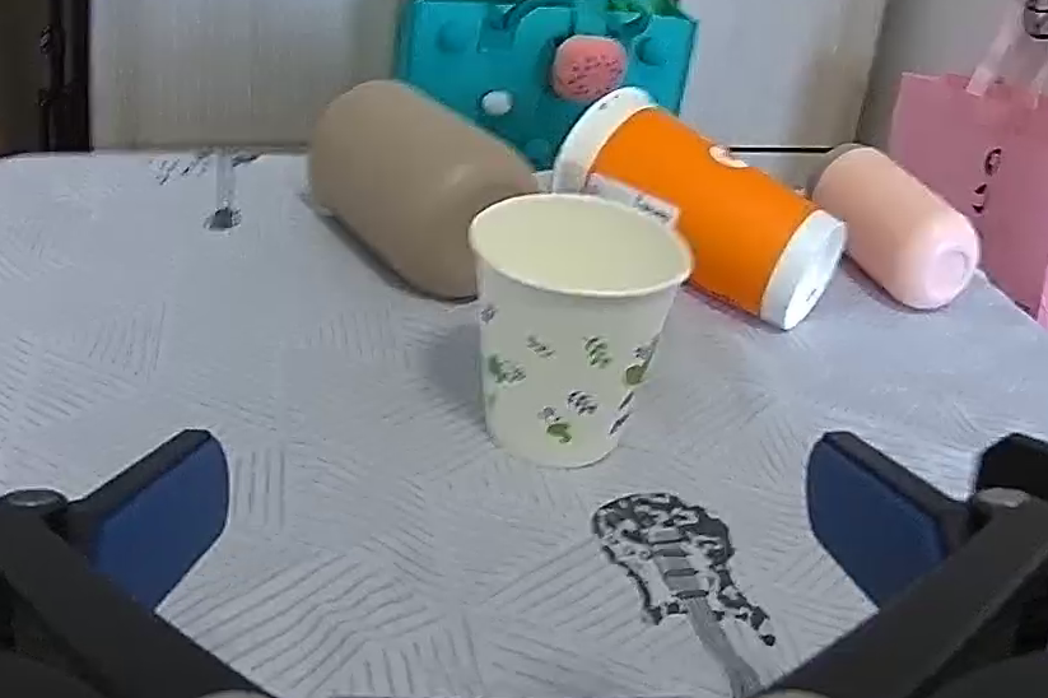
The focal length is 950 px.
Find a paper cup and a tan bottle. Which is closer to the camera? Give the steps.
Paper cup: pixel (541, 361), depth ≈ 30.9 cm
Tan bottle: pixel (400, 166), depth ≈ 41.8 cm
Depths: 30.9 < 41.8
Closer to the camera: paper cup
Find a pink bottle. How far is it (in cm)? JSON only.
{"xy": [909, 241], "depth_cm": 47.7}
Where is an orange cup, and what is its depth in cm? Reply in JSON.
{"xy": [767, 252], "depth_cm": 43.2}
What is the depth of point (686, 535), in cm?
30.6
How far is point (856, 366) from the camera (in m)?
0.429
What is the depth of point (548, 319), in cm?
29.8
